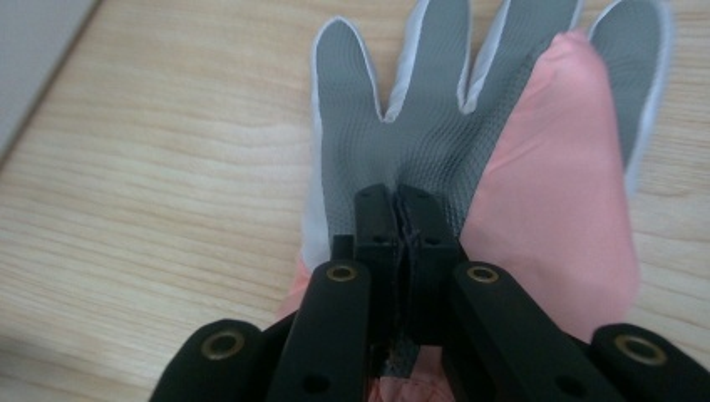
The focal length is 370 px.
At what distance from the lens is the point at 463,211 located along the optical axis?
0.337ft

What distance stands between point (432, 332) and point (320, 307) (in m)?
0.03

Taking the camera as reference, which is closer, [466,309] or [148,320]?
[466,309]

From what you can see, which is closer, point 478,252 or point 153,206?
point 478,252

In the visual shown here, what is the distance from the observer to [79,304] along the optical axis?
0.14m

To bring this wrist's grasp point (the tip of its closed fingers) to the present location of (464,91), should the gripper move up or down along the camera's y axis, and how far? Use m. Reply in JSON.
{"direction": "up", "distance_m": 0.045}

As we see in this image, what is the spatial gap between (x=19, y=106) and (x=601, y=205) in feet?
0.81

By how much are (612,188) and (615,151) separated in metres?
0.01

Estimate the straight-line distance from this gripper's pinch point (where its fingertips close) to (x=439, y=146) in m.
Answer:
0.03

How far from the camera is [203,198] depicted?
0.502 ft

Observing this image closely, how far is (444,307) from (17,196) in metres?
0.20

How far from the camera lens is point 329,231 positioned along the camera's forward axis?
0.350 ft

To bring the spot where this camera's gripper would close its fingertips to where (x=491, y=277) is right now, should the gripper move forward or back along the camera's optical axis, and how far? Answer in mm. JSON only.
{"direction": "back", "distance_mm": 40}

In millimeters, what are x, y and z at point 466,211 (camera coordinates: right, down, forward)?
(32, 3, 102)

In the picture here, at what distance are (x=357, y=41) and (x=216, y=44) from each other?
0.279 feet

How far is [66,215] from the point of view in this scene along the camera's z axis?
0.526 ft

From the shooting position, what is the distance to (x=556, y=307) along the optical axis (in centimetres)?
9.4

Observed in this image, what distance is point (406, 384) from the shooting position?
0.283 feet

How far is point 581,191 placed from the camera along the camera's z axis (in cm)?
9.6

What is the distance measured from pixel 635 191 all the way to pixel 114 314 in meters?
0.20

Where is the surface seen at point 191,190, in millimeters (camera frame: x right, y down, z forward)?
(-70, -4, 155)

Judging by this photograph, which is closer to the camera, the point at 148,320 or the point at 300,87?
the point at 148,320

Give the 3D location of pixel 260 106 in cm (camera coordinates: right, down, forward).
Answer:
(-4.3, -4.3, 16.5)

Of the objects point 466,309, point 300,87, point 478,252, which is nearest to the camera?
point 466,309

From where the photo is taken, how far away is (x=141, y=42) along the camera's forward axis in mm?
189

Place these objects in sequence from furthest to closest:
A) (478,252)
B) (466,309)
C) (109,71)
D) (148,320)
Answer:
(109,71), (148,320), (478,252), (466,309)

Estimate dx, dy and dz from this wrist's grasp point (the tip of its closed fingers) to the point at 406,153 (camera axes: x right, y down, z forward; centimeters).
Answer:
(0.8, -2.2, 0.6)
